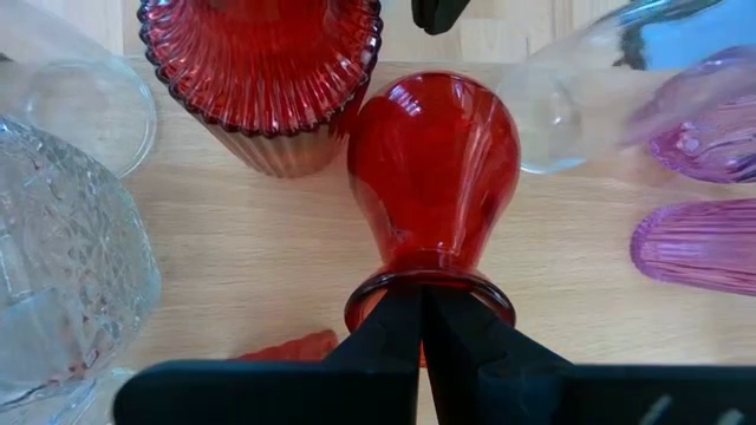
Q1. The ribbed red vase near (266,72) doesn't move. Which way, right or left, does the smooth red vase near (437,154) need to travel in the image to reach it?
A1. Left.

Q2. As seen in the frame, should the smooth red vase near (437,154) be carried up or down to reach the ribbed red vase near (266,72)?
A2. Up.

